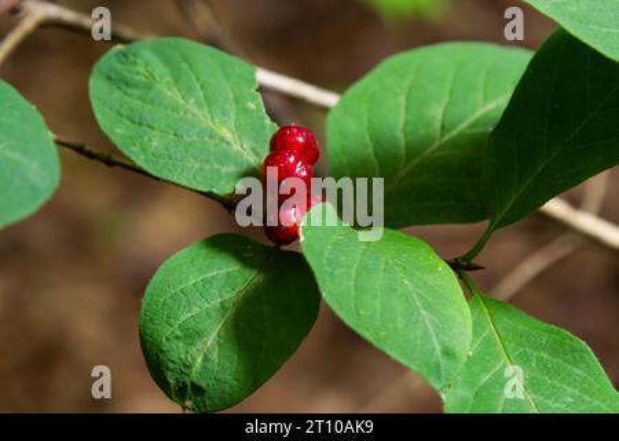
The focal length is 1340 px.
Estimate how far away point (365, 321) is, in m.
0.20
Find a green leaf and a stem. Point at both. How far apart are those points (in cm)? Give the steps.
Green leaf: pixel (425, 128), depth ≈ 25.9 cm
Stem: pixel (134, 168), depth ≈ 23.5 cm
Difference in the image plane ≈ 5.4 cm
Depth difference = 25.9 - 23.5 = 2.4 cm
Straight-line distance = sqrt(difference in the image plane^2 + depth difference^2) = sqrt(5.4^2 + 2.4^2) = 5.9 cm
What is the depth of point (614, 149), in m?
0.23
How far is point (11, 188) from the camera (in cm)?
19.5
